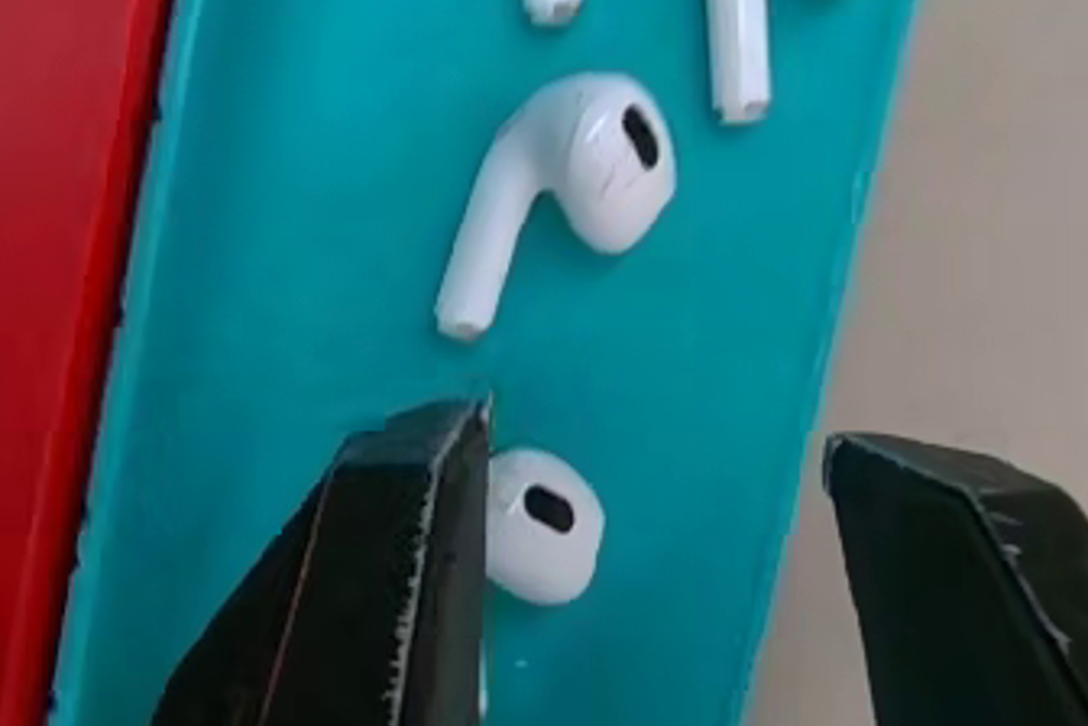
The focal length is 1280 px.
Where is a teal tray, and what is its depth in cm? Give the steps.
Pixel: (351, 40)
Edges: (140, 220), (829, 345)
Size in pixels = sqrt((829 - 140)^2 + (345 - 220)^2) = 700 px
True size: about 7.4 cm
Depth = focal length * true size / size in pixels = 1280 * 7.4 / 700 = 13.5 cm
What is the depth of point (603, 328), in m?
0.141
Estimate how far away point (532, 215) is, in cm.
13.8
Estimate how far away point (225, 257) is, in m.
0.128
